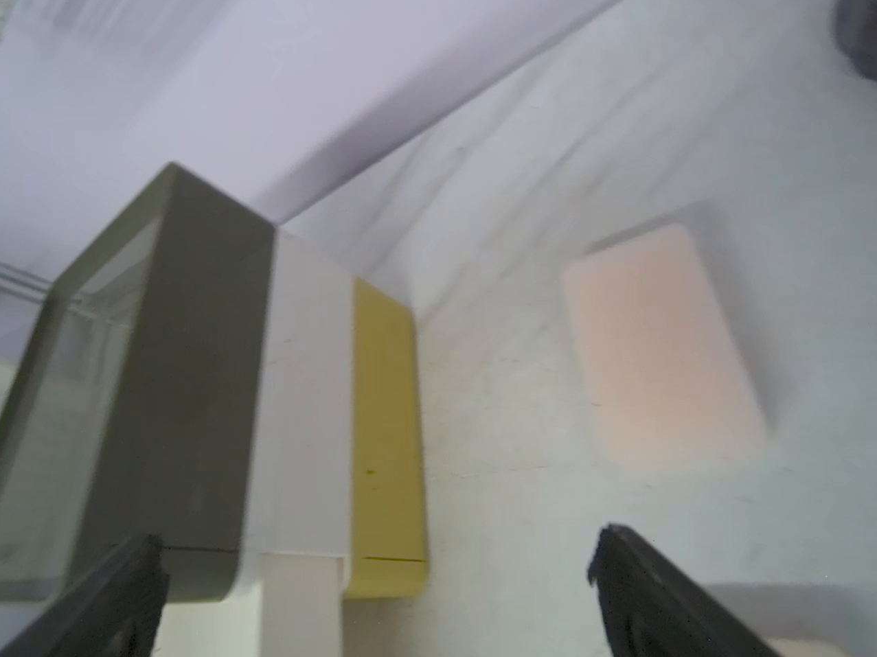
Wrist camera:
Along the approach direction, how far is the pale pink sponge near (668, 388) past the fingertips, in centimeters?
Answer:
The pale pink sponge near (668, 388) is 12.4 cm ahead.
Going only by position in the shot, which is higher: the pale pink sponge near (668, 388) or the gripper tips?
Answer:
The pale pink sponge near (668, 388) is higher in the shot.
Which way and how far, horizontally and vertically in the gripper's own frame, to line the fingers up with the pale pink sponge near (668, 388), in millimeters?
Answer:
Aligning the claw with the pale pink sponge near (668, 388) in gripper coordinates takes 144 mm to the right and 55 mm down.
